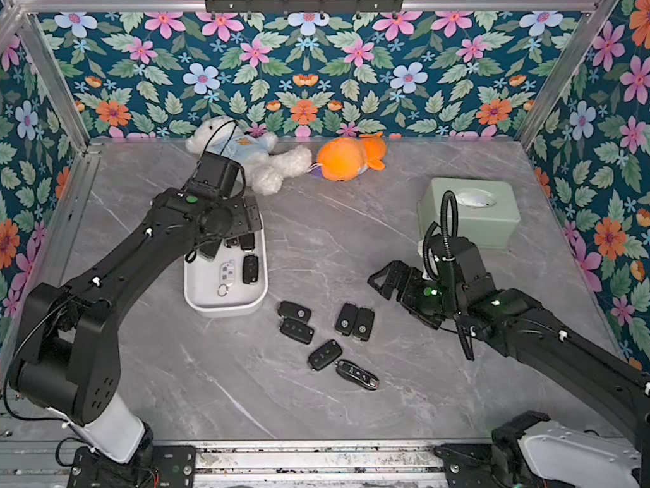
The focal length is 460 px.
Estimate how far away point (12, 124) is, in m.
0.979
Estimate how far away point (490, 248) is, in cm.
101.6
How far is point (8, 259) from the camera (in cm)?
96.8
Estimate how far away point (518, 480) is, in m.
0.676
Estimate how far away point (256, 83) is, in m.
1.134
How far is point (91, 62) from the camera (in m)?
1.077
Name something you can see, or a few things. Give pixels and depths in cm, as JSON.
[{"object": "orange plush fish", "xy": [338, 158], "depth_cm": 108.7}, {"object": "black key", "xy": [298, 330], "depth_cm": 88.7}, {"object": "black chrome key lowest", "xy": [357, 375], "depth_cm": 83.2}, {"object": "black flip key", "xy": [329, 353], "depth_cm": 86.0}, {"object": "black key", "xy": [285, 308], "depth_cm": 92.1}]
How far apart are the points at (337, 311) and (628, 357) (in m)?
0.578
